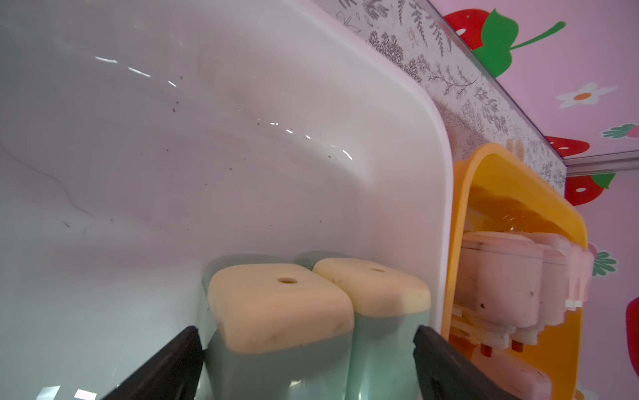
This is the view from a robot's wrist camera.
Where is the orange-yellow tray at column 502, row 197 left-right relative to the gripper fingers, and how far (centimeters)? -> For the orange-yellow tray at column 502, row 197: 21.4 cm to the right.
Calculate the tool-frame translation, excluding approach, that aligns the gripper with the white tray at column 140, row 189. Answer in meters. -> The alignment correction needed for the white tray at column 140, row 189 in the gripper's own frame is 0.091 m to the left and 0.042 m up.
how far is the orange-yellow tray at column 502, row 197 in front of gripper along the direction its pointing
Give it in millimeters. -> Around 163 mm forward.
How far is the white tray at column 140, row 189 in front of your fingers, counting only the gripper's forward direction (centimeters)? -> Close to 4.8 cm.
